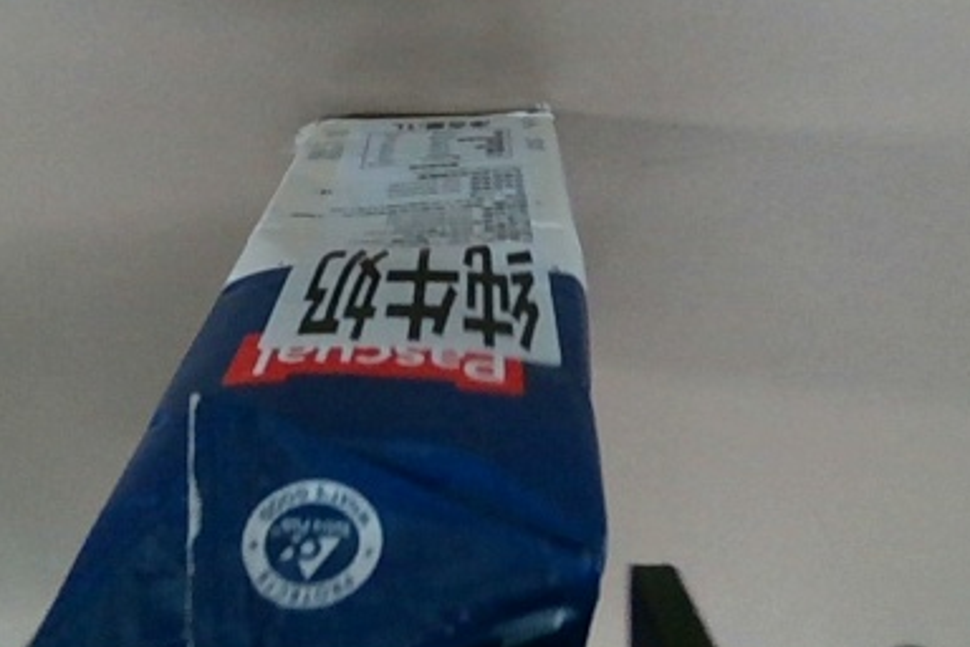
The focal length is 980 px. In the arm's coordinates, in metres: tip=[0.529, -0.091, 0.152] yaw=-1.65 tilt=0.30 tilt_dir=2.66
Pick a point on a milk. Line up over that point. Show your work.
Milk: pixel (390, 466)
Where the gripper would land: (464, 241)
Offset right in the image ~ 0.007 m (as if seen from straight overhead; perspective puts the point's pixel left of the landing spot)
Offset up in the image ~ 0.043 m (as if seen from straight overhead; perspective puts the point's pixel below the landing spot)
Image right, in the arm's axes = (cos(yaw), sin(yaw)) = (cos(-1.65), sin(-1.65)) = (-0.079, -0.997)
Image up, in the arm's axes = (-sin(yaw), cos(yaw)) = (0.997, -0.079)
Move = offset right * image right + offset up * image up = 0.007 * (-0.079, -0.997) + 0.043 * (0.997, -0.079) = (0.042, -0.010) m
New position = tip + move = (0.529, -0.091) + (0.042, -0.010) = (0.571, -0.101) m
Length of the move = sqrt(0.042**2 + (-0.010)**2) = 0.043 m
Lined up already (within 0.02 m)? 0.043 >= 0.02, so no
